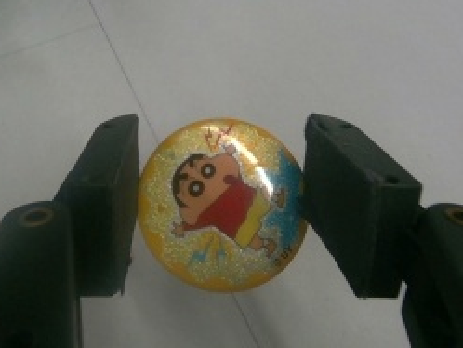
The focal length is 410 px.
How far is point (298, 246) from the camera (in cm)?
8.5
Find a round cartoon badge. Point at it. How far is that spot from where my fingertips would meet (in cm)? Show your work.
Where the fingertips would meet: at (219, 147), depth: about 11.2 cm
Round cartoon badge: at (222, 222), depth: about 8.3 cm
Ahead = object depth - fingertip depth = 8.3 - 11.2 = -2.9 cm
Right of the fingertips: about -0.2 cm
Down from the fingertips: about 1.4 cm
Straight-line distance = sqrt(ahead^2 + right^2 + down^2) = sqrt((-2.9)^2 + (-0.2)^2 + 1.4^2) = 3.2 cm
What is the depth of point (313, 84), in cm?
17.3
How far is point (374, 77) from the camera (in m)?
0.176
